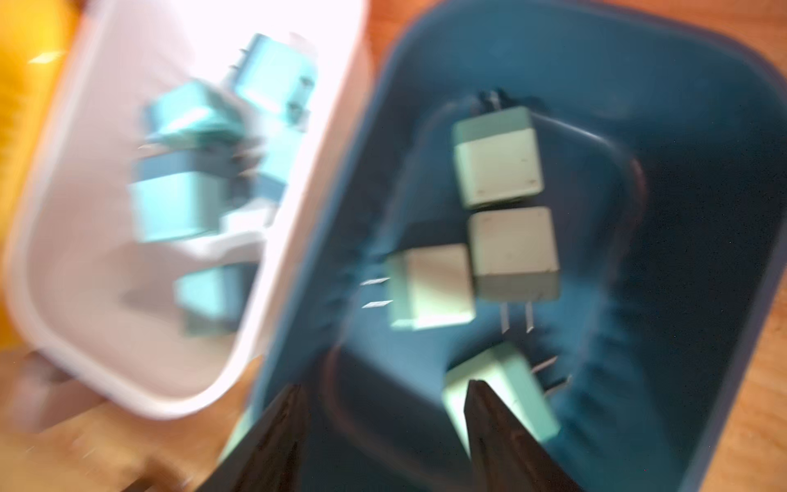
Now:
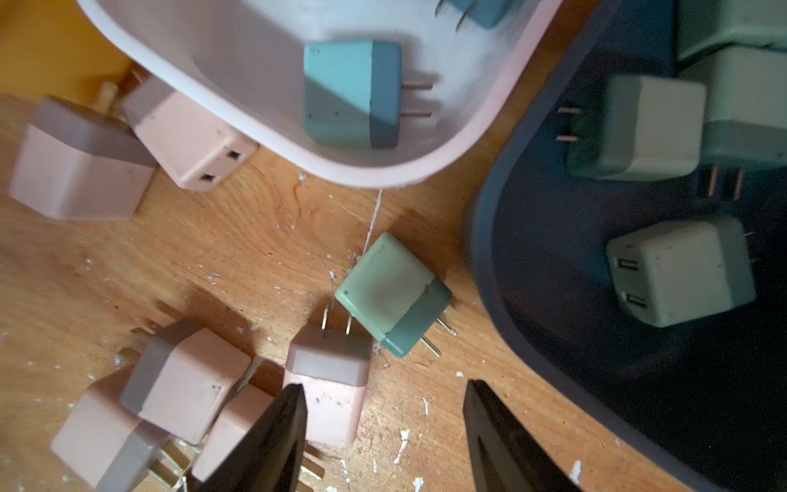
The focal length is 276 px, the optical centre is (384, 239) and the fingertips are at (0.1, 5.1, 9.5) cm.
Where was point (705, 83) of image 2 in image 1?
[464, 245]
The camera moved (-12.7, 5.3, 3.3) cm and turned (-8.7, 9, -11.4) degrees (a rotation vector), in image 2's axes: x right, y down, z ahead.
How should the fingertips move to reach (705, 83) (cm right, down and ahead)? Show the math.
In image 1: (464, 245)
Lens distortion: small
Corrected for the turn = (464, 245) rotated by (8.7, -9, 11.4) degrees = (421, 215)
Disparity in x = 421 - 705 = -284 px
Pixels from centre = 421 - 384 = 37 px
Depth = (focal length · move right - pixels from centre · move ahead) / disparity = (276 · (-12.7) - 37 · 3.3) / (-284) = (-3505.2 - 122.1) / (-284) = -3627.3 / (-284) = 12.8 cm
Right of the camera ≈ 14.9 cm
Down from the camera ≈ -6.7 cm
From the fingertips = (right, down, depth) - fingertips = (14.9, -6.7, 12.8) - (0.1, 5.1, 9.5) = (14.8, -11.8, 3.3) cm
Between the fingers? no
